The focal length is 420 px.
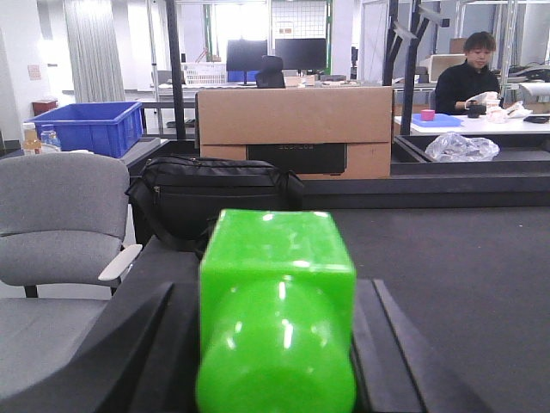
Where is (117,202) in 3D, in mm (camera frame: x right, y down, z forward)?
(-430, 45, 1241)

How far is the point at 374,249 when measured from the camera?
0.82m

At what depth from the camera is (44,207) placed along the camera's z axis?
126.6cm

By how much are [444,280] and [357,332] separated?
68.7 centimetres

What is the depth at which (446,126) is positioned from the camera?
2.20 metres

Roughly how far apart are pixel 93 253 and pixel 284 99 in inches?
28.45

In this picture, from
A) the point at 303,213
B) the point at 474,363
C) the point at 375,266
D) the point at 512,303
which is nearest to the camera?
the point at 303,213

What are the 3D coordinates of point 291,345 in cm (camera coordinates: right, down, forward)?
(0.5, 2.8, 7.5)

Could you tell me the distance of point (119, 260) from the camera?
1078 mm

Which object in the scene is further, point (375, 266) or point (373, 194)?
point (373, 194)

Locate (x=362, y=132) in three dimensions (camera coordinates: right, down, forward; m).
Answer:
(0.227, -0.128, 0.986)

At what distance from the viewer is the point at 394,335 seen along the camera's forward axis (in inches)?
3.44

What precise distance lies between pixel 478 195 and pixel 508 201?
0.07 meters

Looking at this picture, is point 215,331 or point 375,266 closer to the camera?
point 215,331

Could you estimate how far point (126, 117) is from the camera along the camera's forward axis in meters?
1.67

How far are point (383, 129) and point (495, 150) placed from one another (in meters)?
0.93

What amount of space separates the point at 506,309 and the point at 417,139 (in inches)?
54.18

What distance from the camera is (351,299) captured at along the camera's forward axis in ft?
0.28

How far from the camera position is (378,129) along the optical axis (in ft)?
3.23

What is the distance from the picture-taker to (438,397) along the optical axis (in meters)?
0.07

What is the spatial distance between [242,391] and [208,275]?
0.02m

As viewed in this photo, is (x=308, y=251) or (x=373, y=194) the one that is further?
(x=373, y=194)

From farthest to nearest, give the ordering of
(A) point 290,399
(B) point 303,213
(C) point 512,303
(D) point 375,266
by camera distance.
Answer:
1. (D) point 375,266
2. (C) point 512,303
3. (B) point 303,213
4. (A) point 290,399
